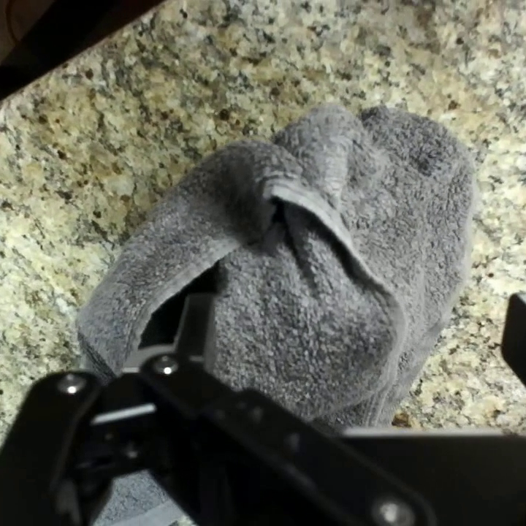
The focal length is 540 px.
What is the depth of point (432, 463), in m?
0.09
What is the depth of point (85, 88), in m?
0.33
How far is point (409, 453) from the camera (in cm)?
9.2
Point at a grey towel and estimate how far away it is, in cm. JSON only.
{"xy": [323, 212], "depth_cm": 18.8}
